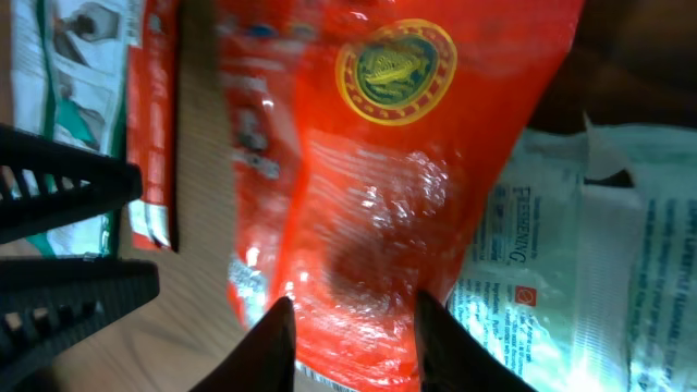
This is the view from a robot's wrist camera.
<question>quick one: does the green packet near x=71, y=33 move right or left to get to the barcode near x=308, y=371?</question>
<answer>right</answer>
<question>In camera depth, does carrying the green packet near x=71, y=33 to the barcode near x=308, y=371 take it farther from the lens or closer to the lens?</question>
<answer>closer</answer>
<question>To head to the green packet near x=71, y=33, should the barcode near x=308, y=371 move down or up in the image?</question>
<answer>up</answer>
